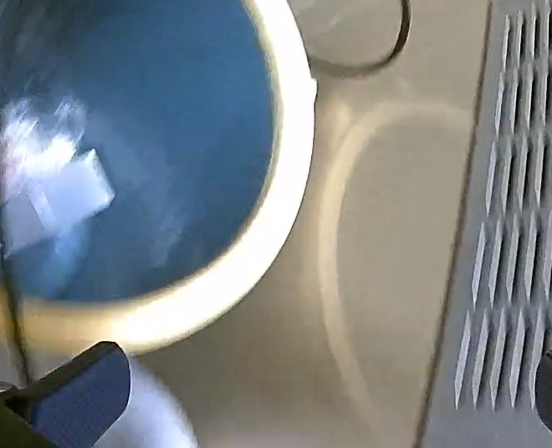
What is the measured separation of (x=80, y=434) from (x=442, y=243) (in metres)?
0.180

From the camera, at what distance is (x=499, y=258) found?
22.2cm

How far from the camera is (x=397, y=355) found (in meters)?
0.242

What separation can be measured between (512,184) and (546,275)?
4.6 cm

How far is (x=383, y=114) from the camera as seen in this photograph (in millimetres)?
331

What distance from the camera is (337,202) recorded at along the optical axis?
12.88 inches

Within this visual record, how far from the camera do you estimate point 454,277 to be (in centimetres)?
23.7

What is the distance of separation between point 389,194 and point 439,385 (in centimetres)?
10.7

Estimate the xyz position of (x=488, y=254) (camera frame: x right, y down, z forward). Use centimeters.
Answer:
(8.0, 1.2, 22.8)

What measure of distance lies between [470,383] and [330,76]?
0.793 feet

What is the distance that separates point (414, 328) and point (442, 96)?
0.394 ft

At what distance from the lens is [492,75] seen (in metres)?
0.272

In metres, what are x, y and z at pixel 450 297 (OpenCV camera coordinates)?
(0.066, 0.028, 0.234)

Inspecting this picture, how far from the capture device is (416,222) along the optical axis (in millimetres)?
270

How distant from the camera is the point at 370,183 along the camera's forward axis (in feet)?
1.024

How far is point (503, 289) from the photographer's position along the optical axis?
21.4 centimetres

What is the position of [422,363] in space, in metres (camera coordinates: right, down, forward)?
(0.055, 0.053, 0.230)

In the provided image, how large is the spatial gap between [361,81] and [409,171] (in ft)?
0.312
